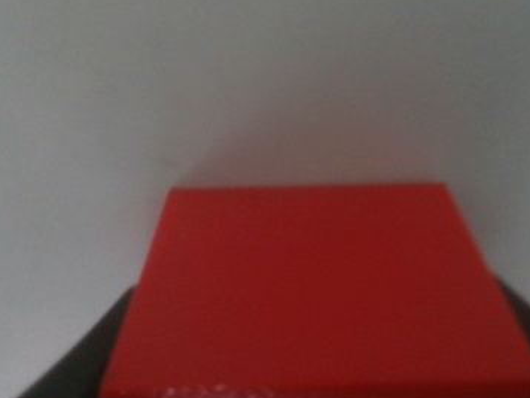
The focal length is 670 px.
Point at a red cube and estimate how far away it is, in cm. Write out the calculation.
Pixel: (320, 321)
Opposite edges: (130, 308), (508, 308)
Span in the image = 508 − 130 = 378 px
Actual span ≈ 4.8 cm
Distance = focal length × actual span ÷ span in the image = 670 × 4.8 ÷ 378 = 8.5 cm
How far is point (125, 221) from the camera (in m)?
0.109
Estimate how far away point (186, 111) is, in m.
0.102
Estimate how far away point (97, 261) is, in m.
0.112
